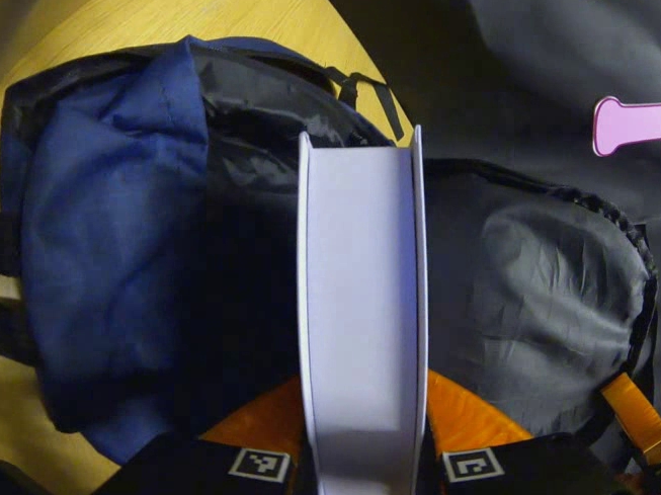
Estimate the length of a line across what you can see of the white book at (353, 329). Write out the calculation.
Physical size ≈ 3.9 cm
Edge pixels: (299, 329), (426, 329)
Size in pixels = 426 - 299 = 127 px
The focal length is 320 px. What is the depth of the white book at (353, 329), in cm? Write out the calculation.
Depth = focal length × physical size / size in pixels = 320 × 3.9 / 127 = 9.8 cm
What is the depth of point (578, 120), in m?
0.441
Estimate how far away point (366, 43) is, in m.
0.400
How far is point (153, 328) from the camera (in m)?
0.106
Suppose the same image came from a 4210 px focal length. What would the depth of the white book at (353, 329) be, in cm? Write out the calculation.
Depth = focal length × physical size / size in pixels = 4210 × 3.9 / 127 = 129.3 cm
